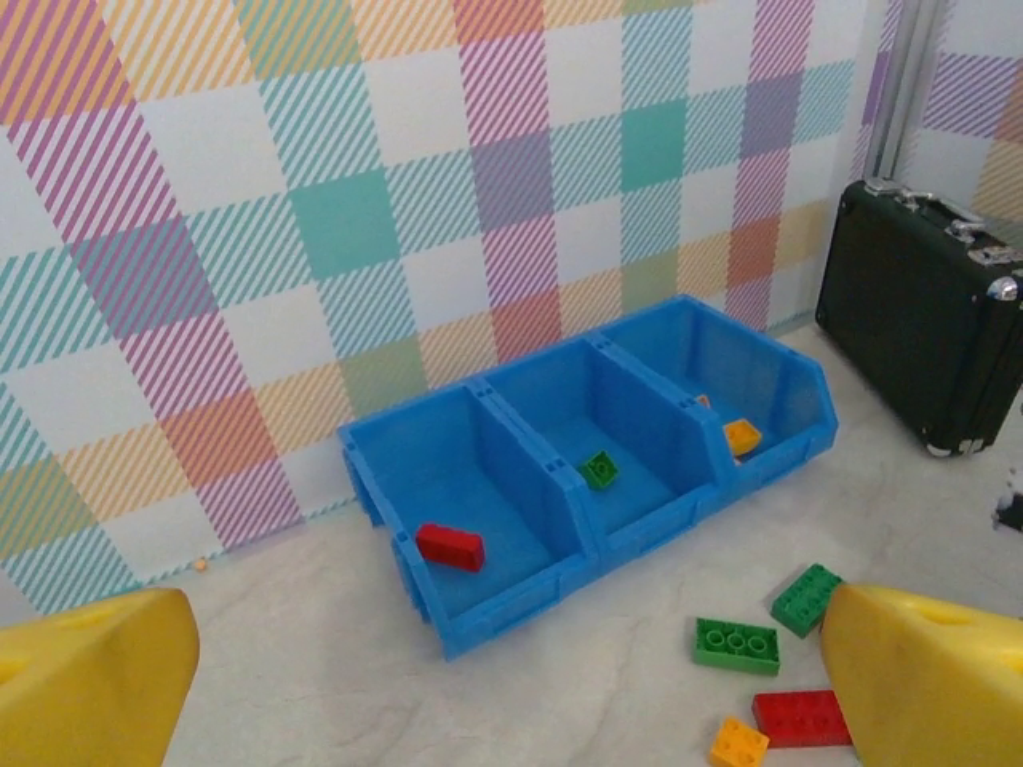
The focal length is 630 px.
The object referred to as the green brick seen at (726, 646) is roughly 64 millimeters long.
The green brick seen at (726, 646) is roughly 37 millimeters across.
